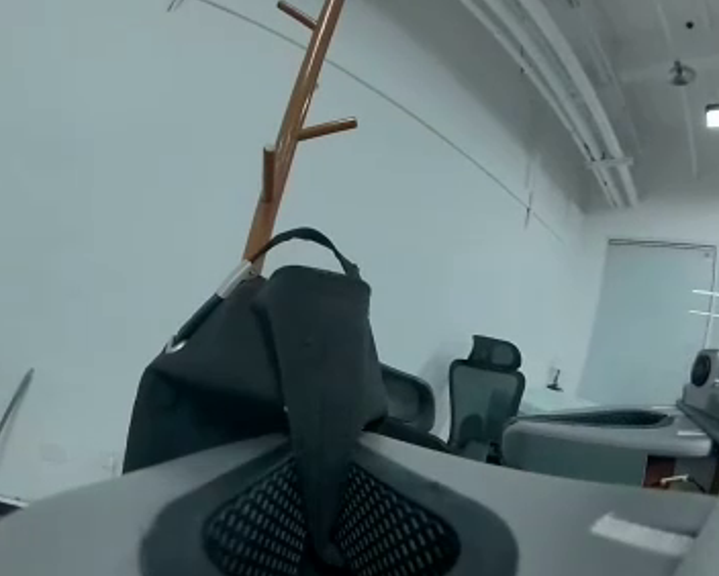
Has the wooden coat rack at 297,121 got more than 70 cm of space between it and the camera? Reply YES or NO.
NO
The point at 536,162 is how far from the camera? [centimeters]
Roughly 227.4 cm
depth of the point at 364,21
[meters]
Roughly 1.225 m
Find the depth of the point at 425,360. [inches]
Roughly 67.1 in
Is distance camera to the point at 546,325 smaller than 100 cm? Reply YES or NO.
NO
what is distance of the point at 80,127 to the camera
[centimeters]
Roughly 67.3 cm
